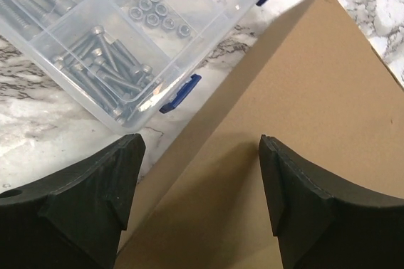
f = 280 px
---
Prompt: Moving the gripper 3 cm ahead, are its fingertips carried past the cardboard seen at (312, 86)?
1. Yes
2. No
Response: 2

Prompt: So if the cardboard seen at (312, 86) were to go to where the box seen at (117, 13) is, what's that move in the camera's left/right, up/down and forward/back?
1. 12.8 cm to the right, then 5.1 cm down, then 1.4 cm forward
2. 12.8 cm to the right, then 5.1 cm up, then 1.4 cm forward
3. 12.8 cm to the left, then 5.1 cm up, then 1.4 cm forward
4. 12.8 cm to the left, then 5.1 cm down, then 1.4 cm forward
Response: 3

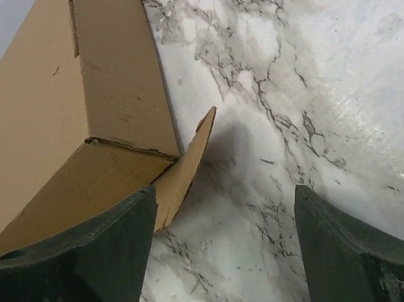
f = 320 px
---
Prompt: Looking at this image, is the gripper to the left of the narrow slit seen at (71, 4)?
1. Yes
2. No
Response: 2

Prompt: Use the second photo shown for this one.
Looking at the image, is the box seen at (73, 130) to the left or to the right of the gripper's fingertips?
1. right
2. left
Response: 2

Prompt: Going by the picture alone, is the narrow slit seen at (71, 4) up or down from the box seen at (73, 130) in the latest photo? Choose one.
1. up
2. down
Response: 1

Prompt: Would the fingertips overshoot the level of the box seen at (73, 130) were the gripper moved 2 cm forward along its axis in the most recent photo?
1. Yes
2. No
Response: 2

